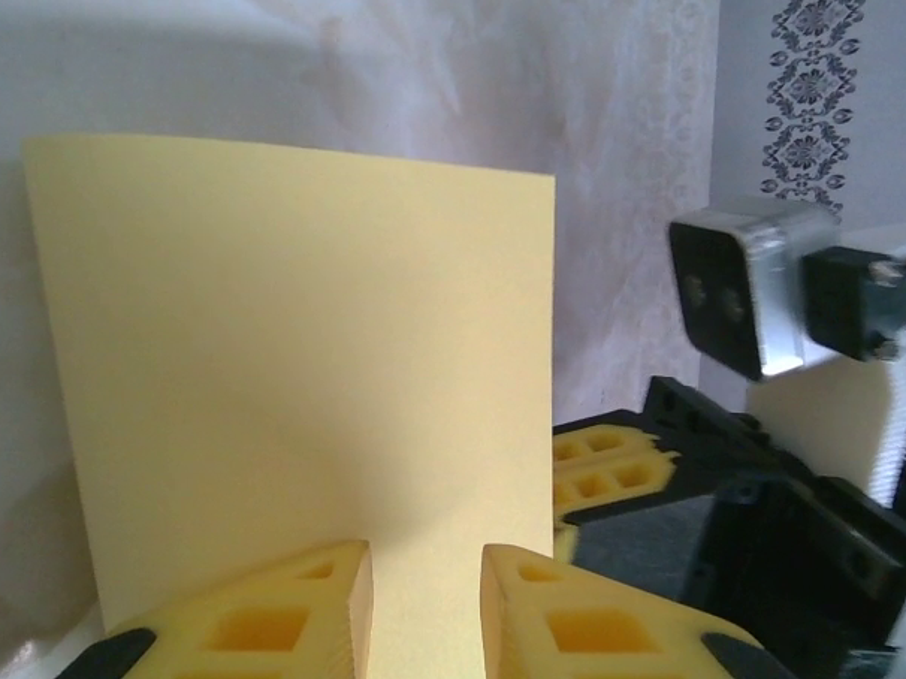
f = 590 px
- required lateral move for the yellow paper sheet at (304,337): Left
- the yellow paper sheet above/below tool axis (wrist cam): Up by 4 centimeters
